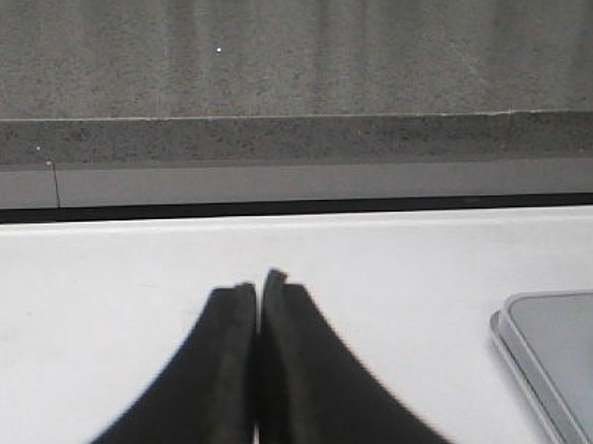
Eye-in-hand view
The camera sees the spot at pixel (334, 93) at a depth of 61.1 cm.
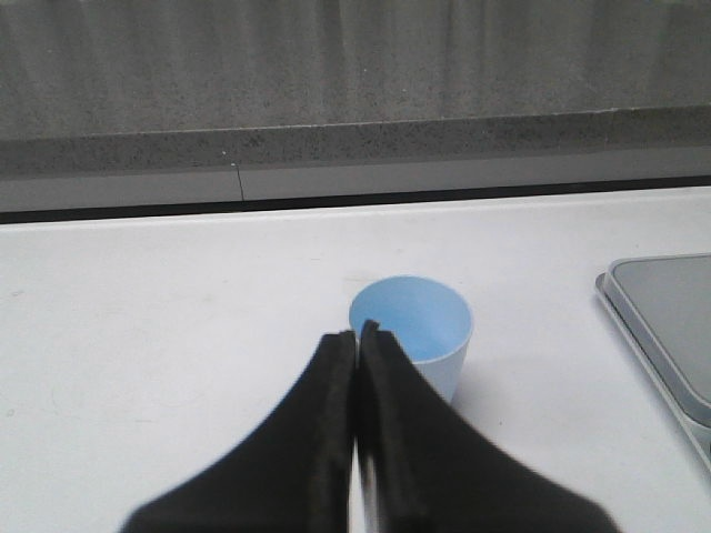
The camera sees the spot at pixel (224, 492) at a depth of 6.3 cm.
